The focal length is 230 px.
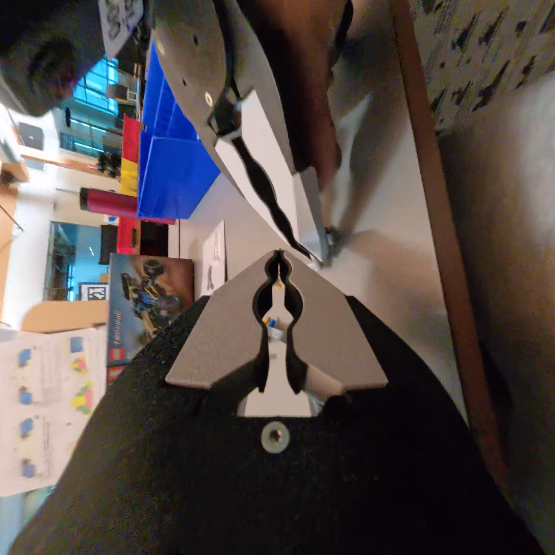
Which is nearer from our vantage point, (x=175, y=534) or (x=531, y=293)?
(x=175, y=534)

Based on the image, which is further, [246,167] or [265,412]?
[265,412]

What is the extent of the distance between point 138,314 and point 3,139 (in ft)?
20.708

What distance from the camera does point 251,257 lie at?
0.278 meters

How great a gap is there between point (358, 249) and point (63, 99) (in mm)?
167

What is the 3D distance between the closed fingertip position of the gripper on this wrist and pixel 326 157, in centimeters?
6.4

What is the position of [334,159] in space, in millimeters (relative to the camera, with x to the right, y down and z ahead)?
(34, -70, 138)

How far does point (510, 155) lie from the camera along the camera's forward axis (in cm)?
15.1

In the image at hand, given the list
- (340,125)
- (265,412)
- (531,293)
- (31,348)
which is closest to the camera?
(531,293)

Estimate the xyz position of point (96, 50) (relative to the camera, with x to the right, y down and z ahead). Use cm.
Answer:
(-7.9, -9.9, 10.2)

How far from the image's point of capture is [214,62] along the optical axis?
10.8cm

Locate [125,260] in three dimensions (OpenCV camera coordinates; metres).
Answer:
(-0.274, -0.031, 0.421)

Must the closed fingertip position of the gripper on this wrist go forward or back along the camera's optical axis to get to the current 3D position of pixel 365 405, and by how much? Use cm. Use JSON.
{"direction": "back", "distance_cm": 9.3}

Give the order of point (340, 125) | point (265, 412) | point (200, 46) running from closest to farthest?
point (200, 46), point (340, 125), point (265, 412)

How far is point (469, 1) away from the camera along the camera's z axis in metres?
0.324

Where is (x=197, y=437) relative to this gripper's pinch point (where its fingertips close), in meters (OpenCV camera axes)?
(-0.017, 0.049, -0.103)

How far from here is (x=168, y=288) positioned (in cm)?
45.0

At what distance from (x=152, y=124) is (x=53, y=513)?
643mm

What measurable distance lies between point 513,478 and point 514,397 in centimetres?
4.7

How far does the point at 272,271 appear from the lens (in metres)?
0.121

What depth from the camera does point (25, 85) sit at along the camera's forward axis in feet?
0.268

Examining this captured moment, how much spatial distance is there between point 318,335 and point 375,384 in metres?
0.022

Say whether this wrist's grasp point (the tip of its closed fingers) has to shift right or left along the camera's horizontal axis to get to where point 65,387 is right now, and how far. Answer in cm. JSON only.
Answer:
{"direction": "left", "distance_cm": 42.6}

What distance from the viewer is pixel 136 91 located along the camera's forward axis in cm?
453.8

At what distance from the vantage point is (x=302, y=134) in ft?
0.405

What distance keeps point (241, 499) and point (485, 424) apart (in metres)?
0.120

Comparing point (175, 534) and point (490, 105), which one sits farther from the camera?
point (490, 105)
